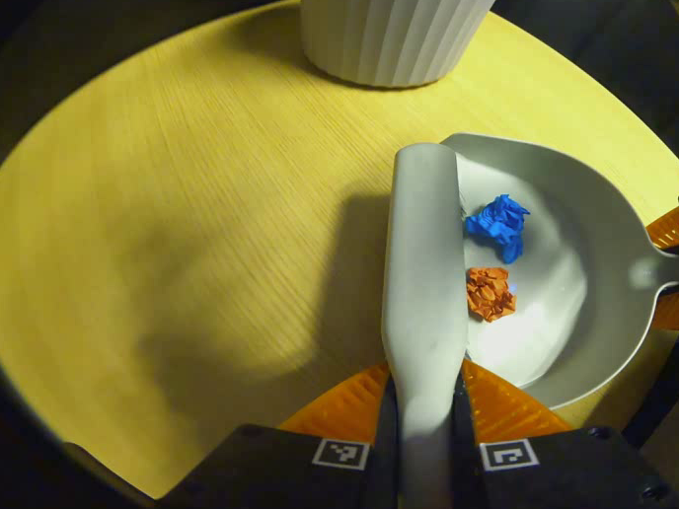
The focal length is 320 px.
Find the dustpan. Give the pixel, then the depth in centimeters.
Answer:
[580,274], 18.9 centimeters

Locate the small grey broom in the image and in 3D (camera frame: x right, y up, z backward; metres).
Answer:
[422, 254], at (0.035, 0.000, -0.129)

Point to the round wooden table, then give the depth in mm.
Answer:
(186,185), 229 mm

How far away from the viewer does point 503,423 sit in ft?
0.27

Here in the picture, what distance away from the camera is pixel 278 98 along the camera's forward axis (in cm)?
25.8

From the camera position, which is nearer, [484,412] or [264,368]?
[484,412]

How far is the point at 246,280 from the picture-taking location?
0.699 ft

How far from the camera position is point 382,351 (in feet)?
0.66

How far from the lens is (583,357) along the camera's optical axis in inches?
6.28

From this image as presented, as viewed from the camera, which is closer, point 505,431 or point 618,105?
point 505,431

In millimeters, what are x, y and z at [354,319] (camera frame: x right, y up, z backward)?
(9, -49, -207)

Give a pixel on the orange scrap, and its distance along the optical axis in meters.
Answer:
(489, 291), 0.190 meters

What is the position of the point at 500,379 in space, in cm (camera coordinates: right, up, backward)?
(6.4, -6.3, -11.2)

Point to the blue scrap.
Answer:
[498,224]

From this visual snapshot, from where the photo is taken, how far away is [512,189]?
0.670ft

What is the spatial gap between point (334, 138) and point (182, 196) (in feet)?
0.45

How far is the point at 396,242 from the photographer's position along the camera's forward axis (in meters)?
0.13

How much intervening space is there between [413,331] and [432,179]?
0.08m

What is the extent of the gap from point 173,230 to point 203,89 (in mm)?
168

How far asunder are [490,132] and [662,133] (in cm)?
65.6

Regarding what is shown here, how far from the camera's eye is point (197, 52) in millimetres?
278

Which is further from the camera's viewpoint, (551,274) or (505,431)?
(551,274)
